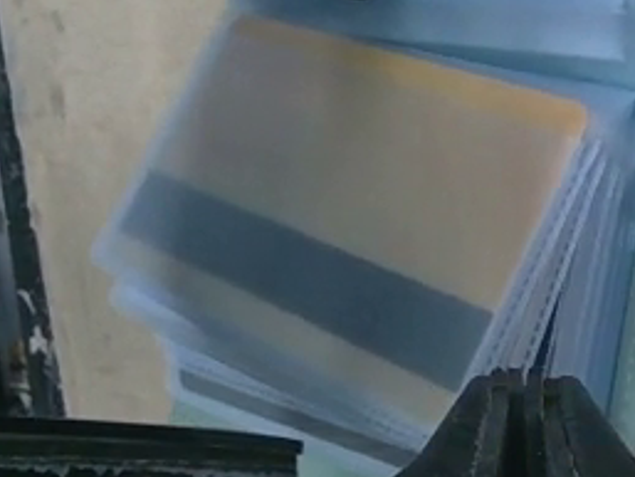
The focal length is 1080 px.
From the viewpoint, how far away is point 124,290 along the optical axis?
0.216 m

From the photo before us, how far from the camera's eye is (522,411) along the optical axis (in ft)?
0.400

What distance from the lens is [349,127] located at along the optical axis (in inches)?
7.43

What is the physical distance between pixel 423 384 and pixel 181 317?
5.5 cm

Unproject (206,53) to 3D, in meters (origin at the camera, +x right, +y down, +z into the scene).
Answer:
(-0.021, -0.036, 0.216)

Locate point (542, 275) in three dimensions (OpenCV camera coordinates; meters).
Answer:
(0.034, 0.006, 0.157)

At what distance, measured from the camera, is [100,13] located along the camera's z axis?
26.7cm

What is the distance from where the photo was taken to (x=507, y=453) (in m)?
0.109

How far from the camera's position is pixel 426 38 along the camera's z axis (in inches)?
7.40

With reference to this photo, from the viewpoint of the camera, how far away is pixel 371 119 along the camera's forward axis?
18.6cm

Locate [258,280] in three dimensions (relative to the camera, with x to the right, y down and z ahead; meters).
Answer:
(-0.009, 0.007, 0.193)

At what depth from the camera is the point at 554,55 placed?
171mm

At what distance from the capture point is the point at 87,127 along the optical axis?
0.271m
